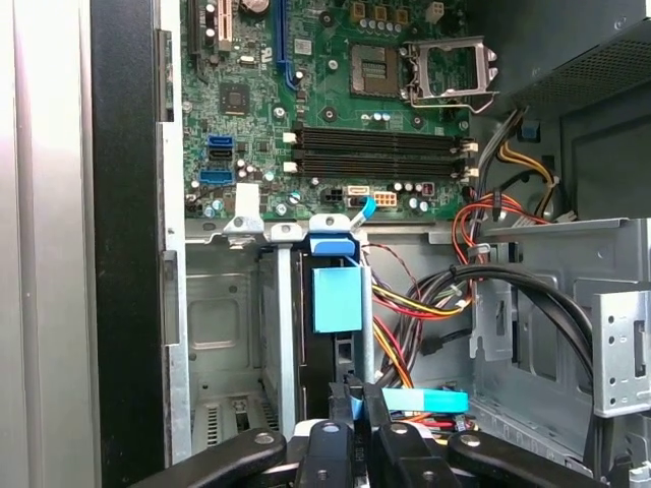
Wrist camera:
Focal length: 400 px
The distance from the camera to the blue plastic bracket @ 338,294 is 0.163 m.
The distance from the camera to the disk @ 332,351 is 0.166 m.
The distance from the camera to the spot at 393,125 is 0.320 m.
